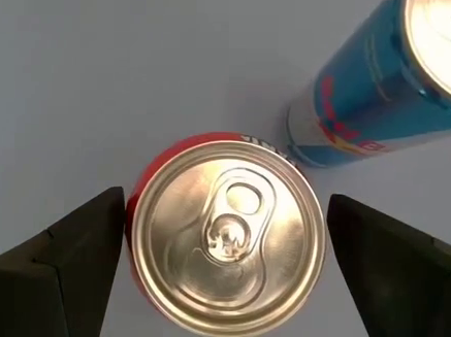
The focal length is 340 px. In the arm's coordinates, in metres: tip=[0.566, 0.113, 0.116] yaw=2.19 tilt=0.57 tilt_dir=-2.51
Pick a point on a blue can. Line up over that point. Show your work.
Blue can: pixel (428, 54)
Where the gripper would land: (230, 210)
Gap right in the picture ~ 0.058 m
Gap up in the picture ~ 0.045 m
Picture right, in the arm's axes = (cos(yaw), sin(yaw)) = (cos(2.19), sin(2.19)) = (-0.580, 0.814)
Picture up, in the arm's axes = (-sin(yaw), cos(yaw)) = (-0.814, -0.580)
Move = gap right * picture right + gap up * picture up = 0.058 * (-0.580, 0.814) + 0.045 * (-0.814, -0.580) = (-0.070, 0.021) m
Goal = tip + move = (0.566, 0.113) + (-0.070, 0.021) = (0.496, 0.134) m
Distance to move = sqrt((-0.070)**2 + 0.021**2) = 0.073 m
Lined up before the move (within 0.02 m)? 0.073 >= 0.02, so no
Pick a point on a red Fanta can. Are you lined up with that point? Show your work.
Red Fanta can: pixel (223, 231)
Where the gripper would land: (230, 210)
Gap right in the picture ~ -0.003 m
Gap up in the picture ~ -0.006 m
Picture right, in the arm's axes = (cos(yaw), sin(yaw)) = (cos(2.19), sin(2.19)) = (-0.580, 0.814)
Picture up, in the arm's axes = (-sin(yaw), cos(yaw)) = (-0.814, -0.580)
Move = gap right * picture right + gap up * picture up = -0.003 * (-0.580, 0.814) + (-0.006) * (-0.814, -0.580) = (0.007, 0.001) m
Goal = tip + move = (0.566, 0.113) + (0.007, 0.001) = (0.573, 0.114) m
Distance to move = sqrt(0.007**2 + 0.001**2) = 0.007 m
Lined up (within 0.02 m)? 0.007 < 0.02, so yes
